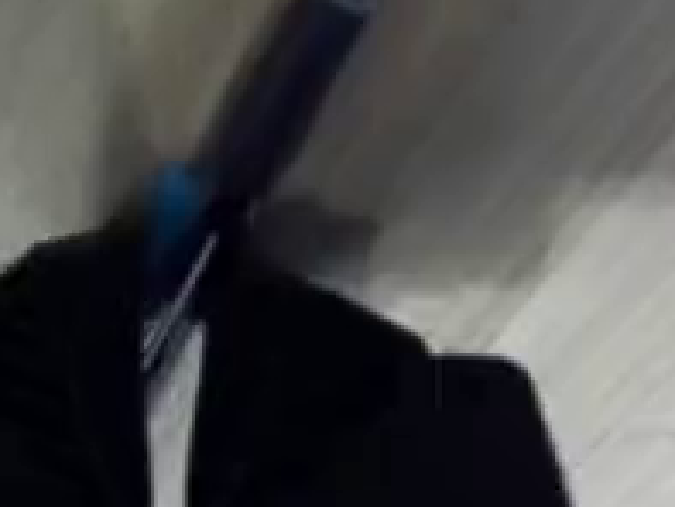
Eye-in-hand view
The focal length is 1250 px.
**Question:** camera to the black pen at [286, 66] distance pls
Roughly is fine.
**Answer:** 177mm

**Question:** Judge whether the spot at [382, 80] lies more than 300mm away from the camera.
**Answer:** No

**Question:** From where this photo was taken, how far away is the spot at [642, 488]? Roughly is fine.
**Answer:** 245mm

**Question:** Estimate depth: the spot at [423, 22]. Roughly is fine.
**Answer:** 179mm

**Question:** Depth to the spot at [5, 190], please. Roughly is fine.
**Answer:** 192mm

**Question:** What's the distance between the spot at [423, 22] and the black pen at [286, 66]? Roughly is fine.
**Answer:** 20mm

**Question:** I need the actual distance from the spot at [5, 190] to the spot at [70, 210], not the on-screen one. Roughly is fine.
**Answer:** 11mm

